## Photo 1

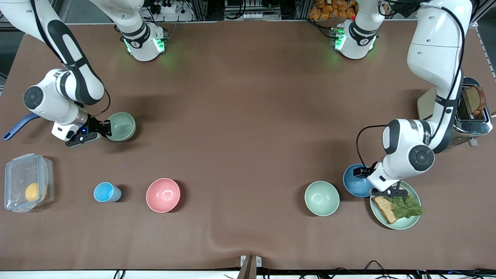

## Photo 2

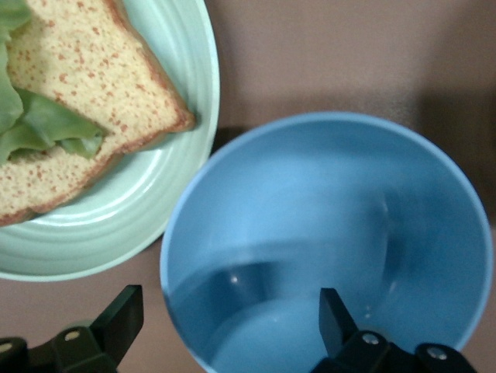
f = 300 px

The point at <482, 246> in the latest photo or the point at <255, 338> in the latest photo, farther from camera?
The point at <255, 338> in the latest photo.
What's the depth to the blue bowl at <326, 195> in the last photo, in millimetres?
Approx. 169 mm.
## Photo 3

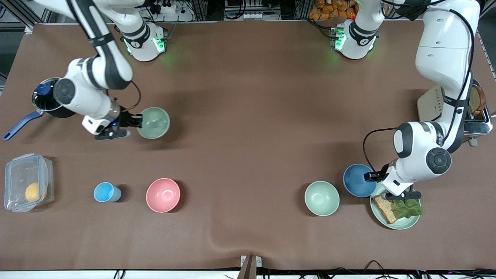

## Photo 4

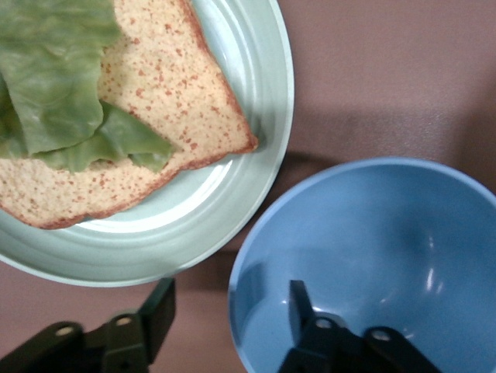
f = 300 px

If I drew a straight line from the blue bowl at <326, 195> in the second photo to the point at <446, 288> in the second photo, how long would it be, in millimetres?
Approx. 71 mm.
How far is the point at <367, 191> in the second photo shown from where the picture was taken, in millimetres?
Approx. 162 mm.
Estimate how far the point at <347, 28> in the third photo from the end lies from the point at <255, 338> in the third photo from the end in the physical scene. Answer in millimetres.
Approx. 169 mm.
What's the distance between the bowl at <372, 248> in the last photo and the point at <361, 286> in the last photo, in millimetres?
Approx. 26 mm.
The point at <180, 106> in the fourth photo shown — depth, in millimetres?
Approx. 148 mm.
